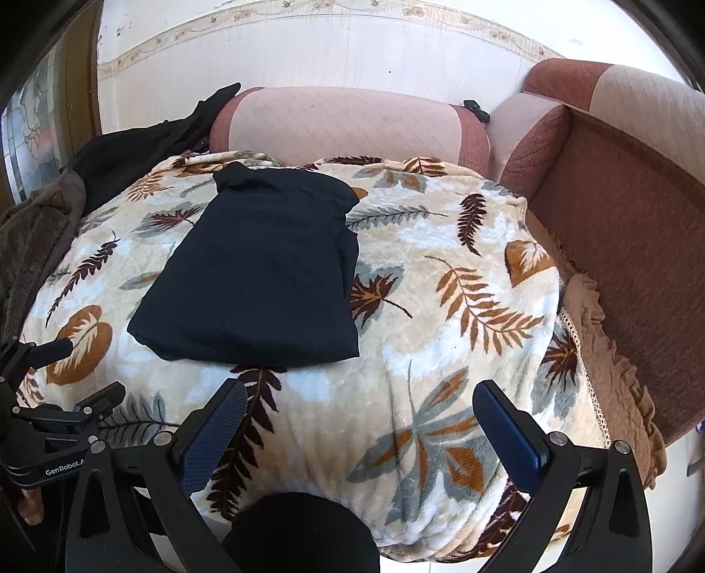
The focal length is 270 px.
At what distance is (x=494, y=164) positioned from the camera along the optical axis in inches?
25.22

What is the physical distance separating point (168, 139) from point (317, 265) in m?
0.703

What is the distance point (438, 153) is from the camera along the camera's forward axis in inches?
25.78

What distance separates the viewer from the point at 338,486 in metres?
0.184

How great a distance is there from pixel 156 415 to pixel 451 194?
618 mm

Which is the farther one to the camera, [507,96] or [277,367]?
[507,96]

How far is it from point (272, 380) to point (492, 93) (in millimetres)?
1069

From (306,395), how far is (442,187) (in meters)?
0.524

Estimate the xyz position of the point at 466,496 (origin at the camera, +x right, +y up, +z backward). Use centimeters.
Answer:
(9.3, -16.6, -16.7)

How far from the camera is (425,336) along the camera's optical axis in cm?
27.7

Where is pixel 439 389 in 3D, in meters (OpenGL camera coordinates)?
(0.079, -0.086, -0.234)

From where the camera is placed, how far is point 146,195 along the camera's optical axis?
0.449 metres

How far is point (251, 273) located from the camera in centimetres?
25.8

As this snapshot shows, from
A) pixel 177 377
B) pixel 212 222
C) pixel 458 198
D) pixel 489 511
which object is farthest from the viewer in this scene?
pixel 458 198

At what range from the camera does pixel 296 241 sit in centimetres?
28.9

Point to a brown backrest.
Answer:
[617,212]

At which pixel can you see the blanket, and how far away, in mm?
[441,287], 329 mm

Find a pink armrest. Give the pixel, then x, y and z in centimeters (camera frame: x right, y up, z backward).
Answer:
[344,124], at (-2.8, 46.6, -61.7)

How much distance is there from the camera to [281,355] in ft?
0.720

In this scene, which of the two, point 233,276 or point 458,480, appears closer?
point 458,480
